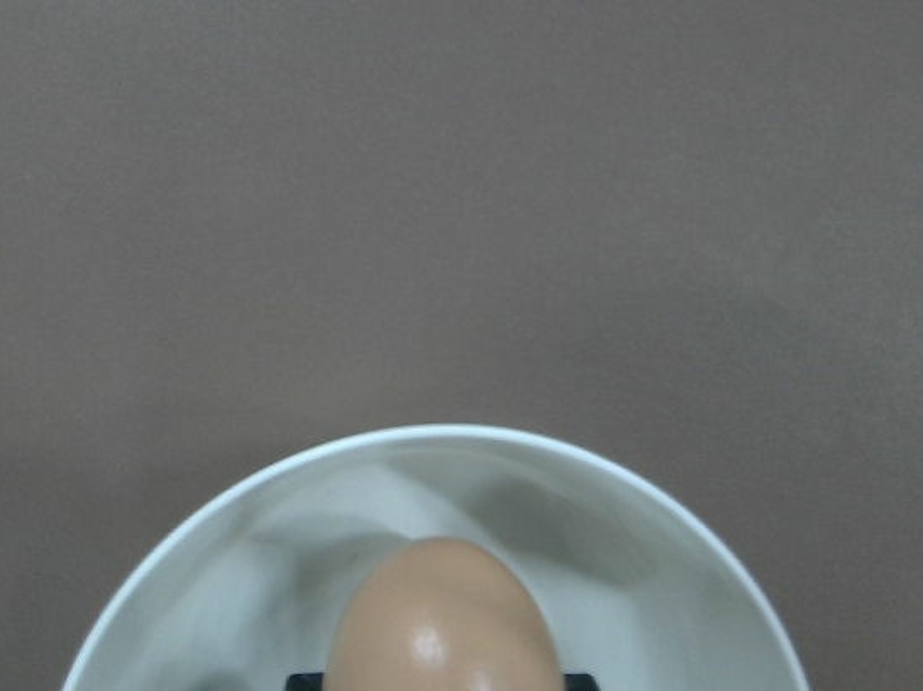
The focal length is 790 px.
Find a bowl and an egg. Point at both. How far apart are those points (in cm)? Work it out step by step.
Bowl: at (182, 556), depth: about 12.6 cm
Egg: at (434, 617), depth: about 12.7 cm
Gap in the image plane: about 4.2 cm
Depth gap = 12.7 - 12.6 = 0.1 cm
Total distance = sqrt(gap in the image plane^2 + depth gap^2) = sqrt(4.2^2 + 0.1^2) = 4.2 cm
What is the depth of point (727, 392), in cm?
16.9
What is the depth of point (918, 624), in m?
0.169
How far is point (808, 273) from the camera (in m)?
0.172
